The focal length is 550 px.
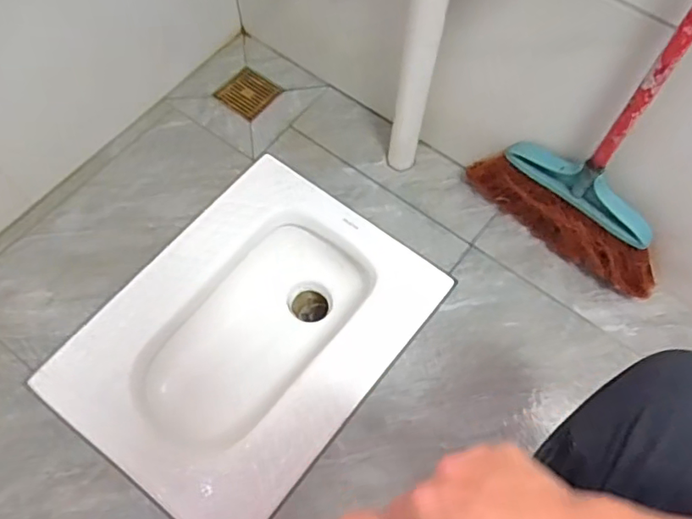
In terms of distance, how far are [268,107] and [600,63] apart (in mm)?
596

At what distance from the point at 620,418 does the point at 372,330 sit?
48.5 cm

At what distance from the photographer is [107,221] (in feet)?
3.125

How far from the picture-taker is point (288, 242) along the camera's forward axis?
1.035 meters

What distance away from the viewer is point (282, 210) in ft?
3.180

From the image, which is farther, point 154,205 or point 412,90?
point 154,205

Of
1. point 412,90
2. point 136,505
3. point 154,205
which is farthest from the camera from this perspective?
point 154,205

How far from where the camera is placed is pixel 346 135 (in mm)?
1034

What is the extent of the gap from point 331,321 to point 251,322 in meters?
0.160

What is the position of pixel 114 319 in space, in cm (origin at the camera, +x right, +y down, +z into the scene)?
(-36.2, 9.6, 86.4)

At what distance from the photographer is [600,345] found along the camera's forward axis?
85.7cm

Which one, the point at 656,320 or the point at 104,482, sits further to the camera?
the point at 656,320

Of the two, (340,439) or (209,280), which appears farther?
(209,280)

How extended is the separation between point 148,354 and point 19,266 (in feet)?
0.898

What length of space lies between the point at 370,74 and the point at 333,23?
0.106m

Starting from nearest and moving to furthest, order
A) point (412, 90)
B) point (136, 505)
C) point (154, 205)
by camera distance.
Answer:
1. point (136, 505)
2. point (412, 90)
3. point (154, 205)

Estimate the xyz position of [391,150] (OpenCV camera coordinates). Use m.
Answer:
(0.083, -0.193, 1.000)

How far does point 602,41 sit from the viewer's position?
26.96 inches

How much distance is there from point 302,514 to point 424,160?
652 mm

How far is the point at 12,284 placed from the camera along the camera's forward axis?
0.903 metres

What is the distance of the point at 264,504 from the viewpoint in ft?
2.463

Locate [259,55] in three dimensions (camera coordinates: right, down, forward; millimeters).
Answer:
(-171, -404, 1132)

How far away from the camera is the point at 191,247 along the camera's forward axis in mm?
929
